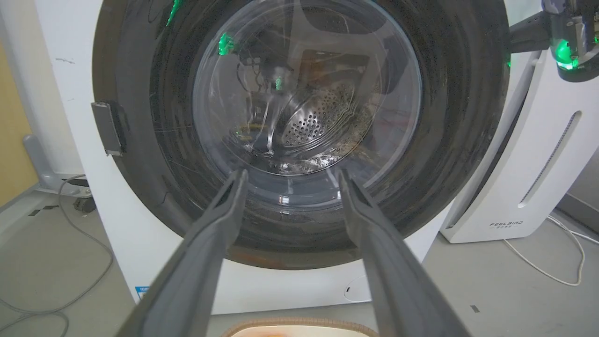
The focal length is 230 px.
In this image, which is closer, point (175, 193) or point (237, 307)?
point (175, 193)

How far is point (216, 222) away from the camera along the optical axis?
0.253 feet

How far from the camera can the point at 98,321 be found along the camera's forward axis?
1.594 feet

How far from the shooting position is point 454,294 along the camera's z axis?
0.623 metres

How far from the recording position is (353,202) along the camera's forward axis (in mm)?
80

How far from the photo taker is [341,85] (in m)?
0.338

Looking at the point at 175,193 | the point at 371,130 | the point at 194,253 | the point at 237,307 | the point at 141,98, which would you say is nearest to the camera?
the point at 194,253

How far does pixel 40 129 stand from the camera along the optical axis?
740mm

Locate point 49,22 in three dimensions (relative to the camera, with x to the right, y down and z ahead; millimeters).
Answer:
(-263, -151, 224)

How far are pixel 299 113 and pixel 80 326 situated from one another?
0.659 metres

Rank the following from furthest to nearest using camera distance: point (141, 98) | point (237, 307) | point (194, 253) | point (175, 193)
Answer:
point (237, 307)
point (175, 193)
point (141, 98)
point (194, 253)

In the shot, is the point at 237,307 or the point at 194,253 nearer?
the point at 194,253

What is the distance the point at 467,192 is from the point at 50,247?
128.8 centimetres

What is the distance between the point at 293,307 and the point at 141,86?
523 mm

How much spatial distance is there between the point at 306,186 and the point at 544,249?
1025 mm

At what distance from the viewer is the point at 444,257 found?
0.738 m

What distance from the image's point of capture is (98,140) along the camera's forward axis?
11.25 inches

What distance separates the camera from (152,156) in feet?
0.926

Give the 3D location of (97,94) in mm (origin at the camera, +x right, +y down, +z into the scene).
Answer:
(-216, -75, 241)

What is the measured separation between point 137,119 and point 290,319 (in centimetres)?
39.1

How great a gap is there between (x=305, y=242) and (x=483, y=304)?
23.80 inches

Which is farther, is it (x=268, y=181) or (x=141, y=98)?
(x=268, y=181)

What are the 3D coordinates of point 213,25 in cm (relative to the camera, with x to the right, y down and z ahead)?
(-9.3, -15.7, 25.4)
